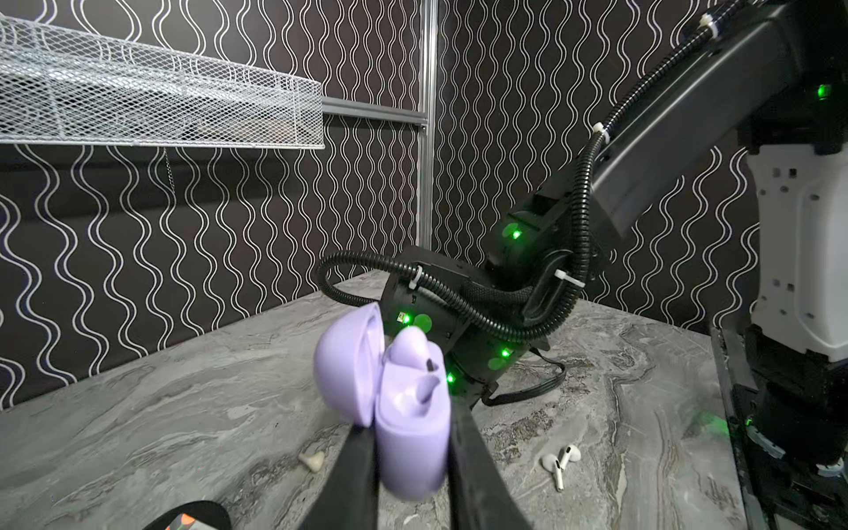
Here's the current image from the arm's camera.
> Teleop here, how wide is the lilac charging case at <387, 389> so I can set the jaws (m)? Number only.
0.029
